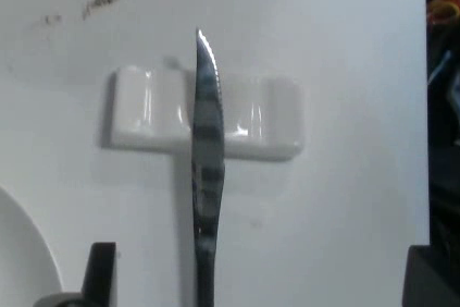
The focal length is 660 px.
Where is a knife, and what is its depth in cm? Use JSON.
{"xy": [208, 115], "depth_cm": 33.0}
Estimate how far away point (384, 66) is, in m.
0.370
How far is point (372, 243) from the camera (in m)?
0.348
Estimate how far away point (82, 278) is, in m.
0.329
